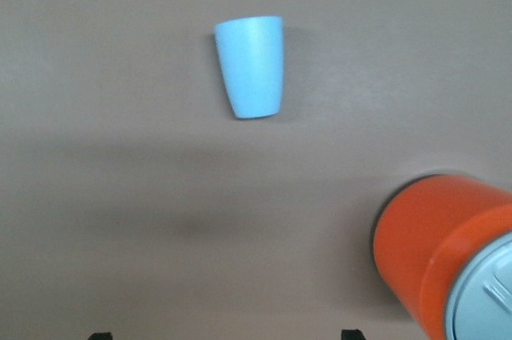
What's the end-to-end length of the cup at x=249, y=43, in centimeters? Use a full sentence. Measured along its longest side, the cup at x=249, y=43 is about 10.6 cm.
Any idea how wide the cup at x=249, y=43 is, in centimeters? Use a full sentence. The cup at x=249, y=43 has a width of 7.1 cm.
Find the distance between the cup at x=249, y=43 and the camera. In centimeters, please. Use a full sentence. The depth of the cup at x=249, y=43 is 41.7 cm.
